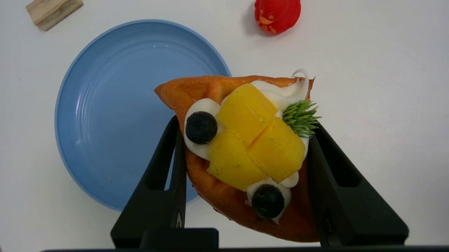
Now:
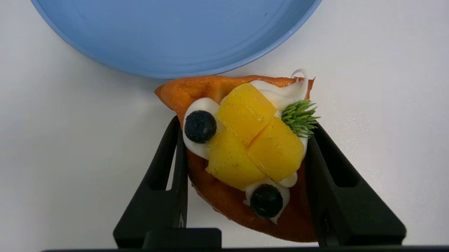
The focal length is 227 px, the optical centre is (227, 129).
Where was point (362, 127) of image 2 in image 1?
hidden
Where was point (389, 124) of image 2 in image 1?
hidden
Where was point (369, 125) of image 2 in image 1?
hidden
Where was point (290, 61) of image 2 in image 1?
hidden
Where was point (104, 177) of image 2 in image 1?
out of view
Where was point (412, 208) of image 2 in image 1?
hidden
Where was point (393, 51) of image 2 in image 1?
hidden
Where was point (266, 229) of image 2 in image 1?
on the gripper
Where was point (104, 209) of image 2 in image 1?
out of view
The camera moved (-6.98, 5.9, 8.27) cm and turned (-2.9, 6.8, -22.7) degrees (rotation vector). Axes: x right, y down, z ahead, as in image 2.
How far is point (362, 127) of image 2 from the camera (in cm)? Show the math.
In image 1: hidden, so can't triangulate
Estimated depth ≈ 15.3 cm
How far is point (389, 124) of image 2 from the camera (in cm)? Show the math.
In image 1: hidden, so can't triangulate
Estimated depth ≈ 15.3 cm
